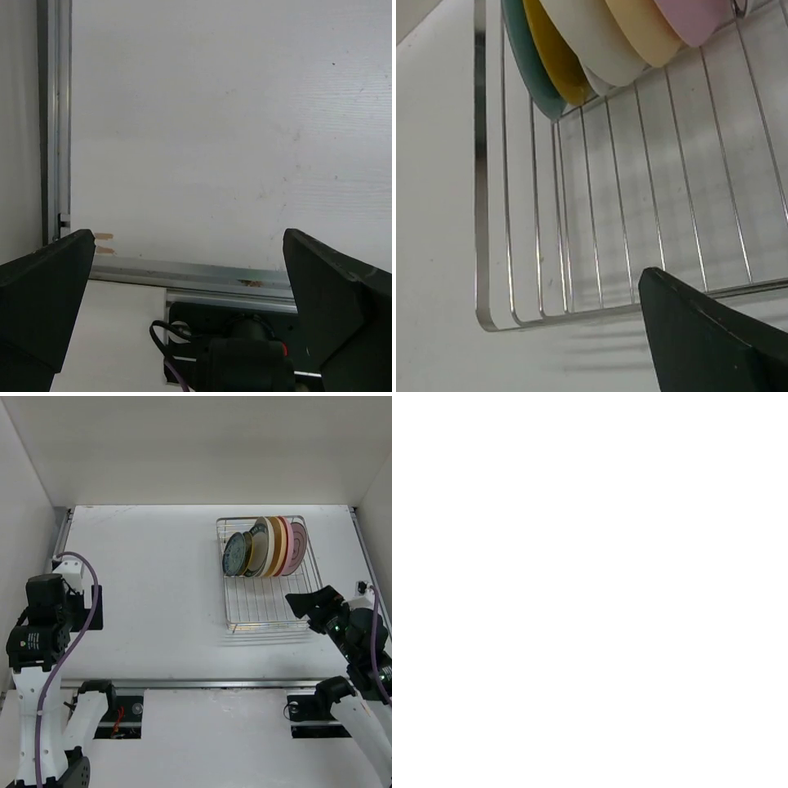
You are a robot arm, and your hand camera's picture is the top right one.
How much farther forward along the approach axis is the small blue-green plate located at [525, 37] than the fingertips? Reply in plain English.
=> 10.3 inches along the approach axis.
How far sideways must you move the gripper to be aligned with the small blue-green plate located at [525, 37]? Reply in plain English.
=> 0.3 inches right or so.
